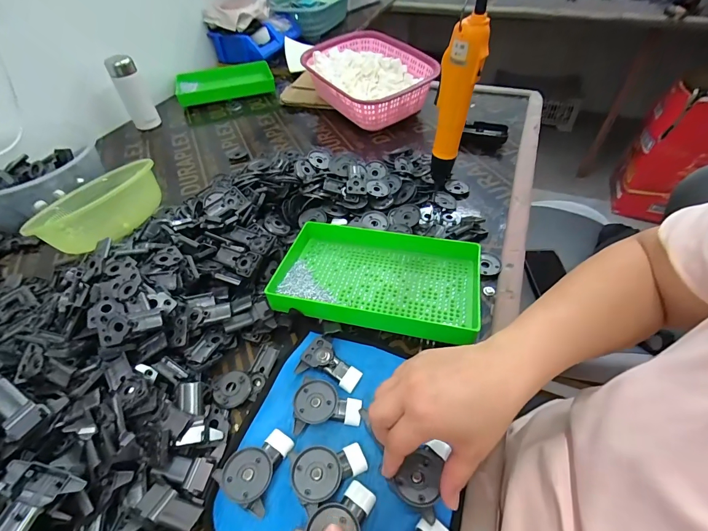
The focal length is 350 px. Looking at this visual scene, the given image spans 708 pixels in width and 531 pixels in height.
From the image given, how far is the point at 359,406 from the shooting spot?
1.167 feet

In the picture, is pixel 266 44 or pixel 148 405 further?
pixel 266 44

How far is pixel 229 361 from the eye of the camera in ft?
1.354

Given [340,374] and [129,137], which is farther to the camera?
[129,137]

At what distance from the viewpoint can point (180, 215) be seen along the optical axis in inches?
21.74

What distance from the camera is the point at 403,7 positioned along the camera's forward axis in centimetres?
143.5

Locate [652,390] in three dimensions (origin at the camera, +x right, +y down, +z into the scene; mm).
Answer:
(186, 78, 221)

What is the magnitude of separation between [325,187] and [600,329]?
1.344 ft

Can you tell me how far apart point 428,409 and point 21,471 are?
0.324 m

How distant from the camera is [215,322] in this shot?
42.0 cm

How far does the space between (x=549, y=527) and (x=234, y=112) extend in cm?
94.4

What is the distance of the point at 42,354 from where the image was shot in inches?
13.54

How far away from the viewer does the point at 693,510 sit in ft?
0.565

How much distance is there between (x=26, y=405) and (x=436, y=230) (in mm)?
504

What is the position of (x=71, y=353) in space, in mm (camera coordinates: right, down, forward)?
(-276, 85, 346)

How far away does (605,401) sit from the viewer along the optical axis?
0.256 meters

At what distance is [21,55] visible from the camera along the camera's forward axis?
1.186m

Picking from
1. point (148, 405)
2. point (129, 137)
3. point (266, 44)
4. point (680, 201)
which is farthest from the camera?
point (266, 44)

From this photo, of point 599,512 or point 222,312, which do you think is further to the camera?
point 222,312

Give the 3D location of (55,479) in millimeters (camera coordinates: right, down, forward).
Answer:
(-243, 175, 289)

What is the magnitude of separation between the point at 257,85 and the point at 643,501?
1.022 meters

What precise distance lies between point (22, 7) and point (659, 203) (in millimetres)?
2394

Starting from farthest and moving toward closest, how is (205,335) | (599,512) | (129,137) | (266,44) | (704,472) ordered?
(266,44) → (129,137) → (205,335) → (599,512) → (704,472)
